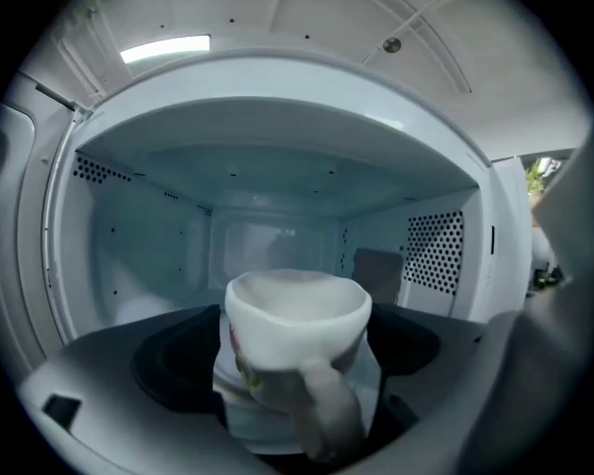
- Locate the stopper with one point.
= stopper not visible
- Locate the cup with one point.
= <297, 344>
